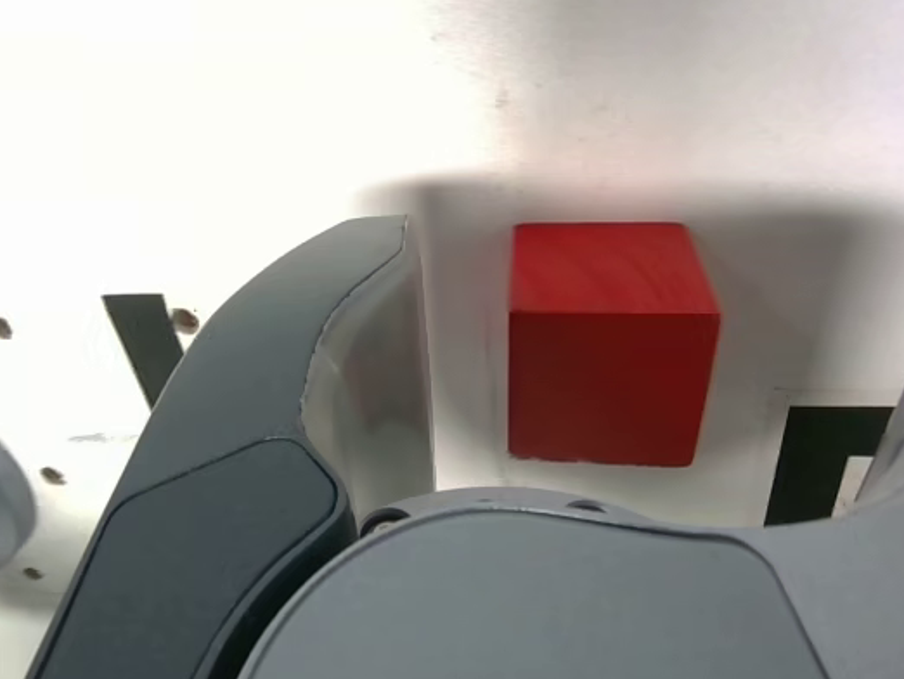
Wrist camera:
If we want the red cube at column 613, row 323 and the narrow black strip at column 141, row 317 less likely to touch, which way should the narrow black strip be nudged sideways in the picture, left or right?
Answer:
Left.
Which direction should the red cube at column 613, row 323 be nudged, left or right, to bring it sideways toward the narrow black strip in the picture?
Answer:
Left.
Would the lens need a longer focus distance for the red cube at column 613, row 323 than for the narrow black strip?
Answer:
No.
